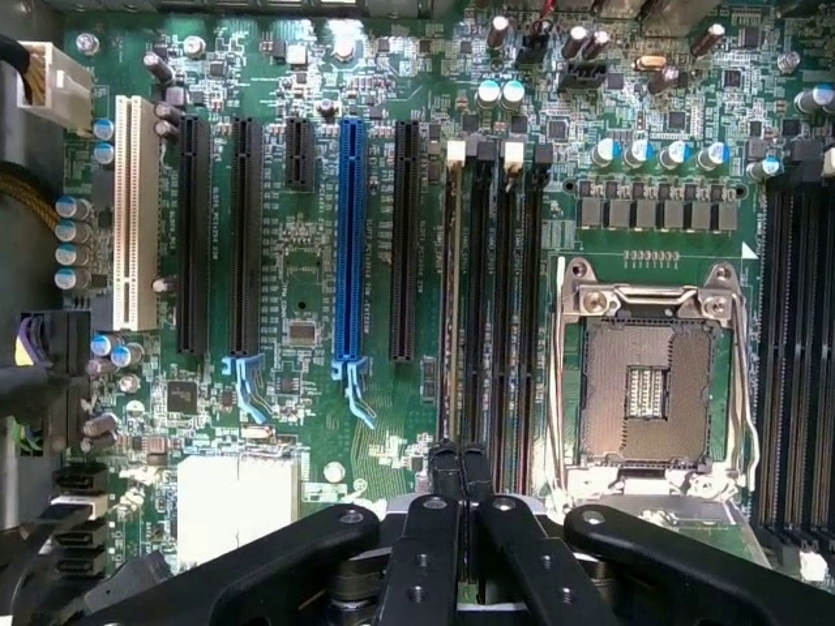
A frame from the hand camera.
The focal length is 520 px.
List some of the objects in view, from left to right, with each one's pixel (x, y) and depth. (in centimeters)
white power connector: [65, 101], 18.4 cm
silver cylindrical capacitor: [65, 231], 19.2 cm
silver cylindrical capacitor: [103, 423], 19.6 cm
silver cylindrical capacitor: [128, 355], 19.4 cm
white PCI slot: [137, 162], 18.4 cm
silver cylindrical capacitor: [153, 63], 18.6 cm
black RAM slot: [193, 200], 19.3 cm
black PCIe slot: [247, 133], 18.9 cm
black RAM slot: [300, 138], 19.0 cm
blue PCIe slot: [347, 361], 19.0 cm
black PCIe slot: [407, 134], 18.9 cm
silver cylindrical capacitor: [488, 94], 18.8 cm
silver cylindrical capacitor: [499, 31], 18.6 cm
silver cylindrical capacitor: [577, 38], 18.3 cm
silver cylindrical capacitor: [599, 41], 18.3 cm
silver cylindrical capacitor: [604, 153], 18.9 cm
silver cylindrical capacitor: [676, 153], 18.8 cm
silver cylindrical capacitor: [707, 41], 18.6 cm
silver cylindrical capacitor: [714, 155], 18.8 cm

